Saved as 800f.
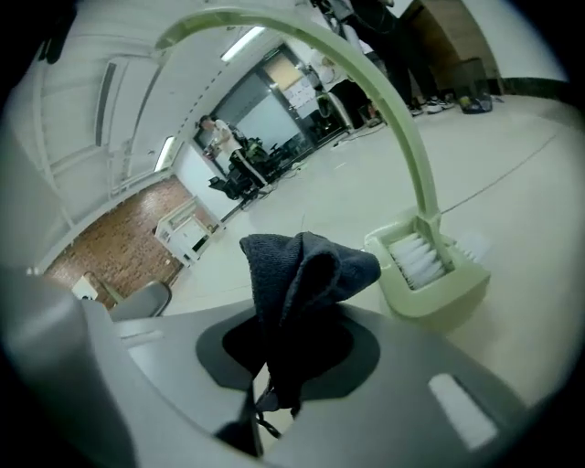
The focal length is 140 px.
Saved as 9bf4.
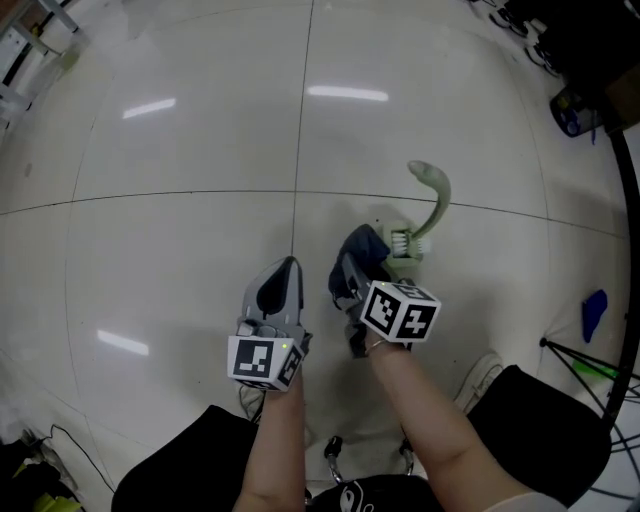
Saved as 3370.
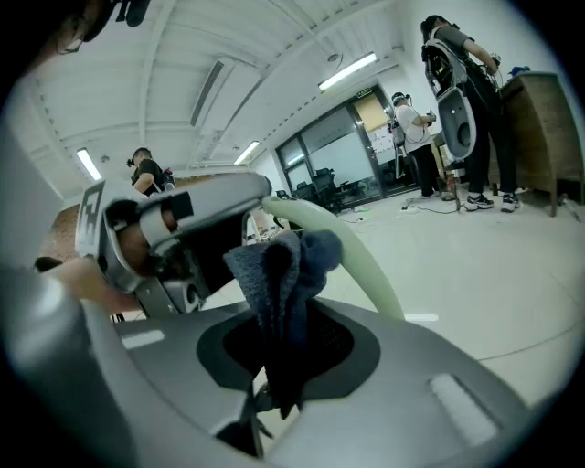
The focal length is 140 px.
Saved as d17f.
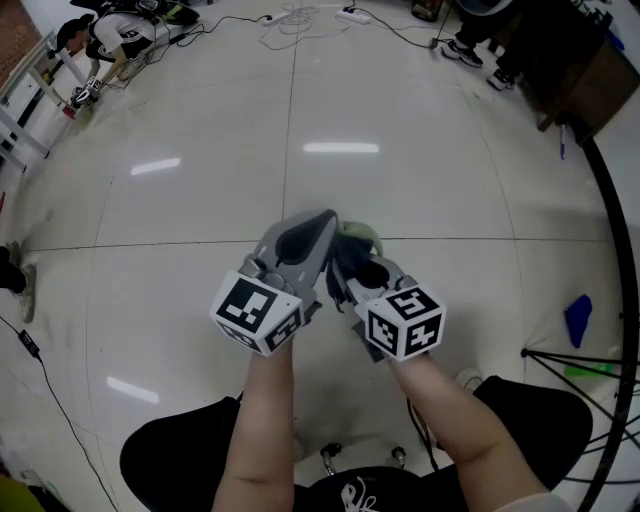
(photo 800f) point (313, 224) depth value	0.44 m
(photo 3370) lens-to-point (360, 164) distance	2.85 m
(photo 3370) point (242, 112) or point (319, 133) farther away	point (319, 133)
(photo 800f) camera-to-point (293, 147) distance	3.00 m
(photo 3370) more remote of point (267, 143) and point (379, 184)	point (267, 143)
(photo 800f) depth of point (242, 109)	2.59 m
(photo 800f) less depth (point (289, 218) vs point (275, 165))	point (289, 218)
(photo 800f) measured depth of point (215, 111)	2.67 m
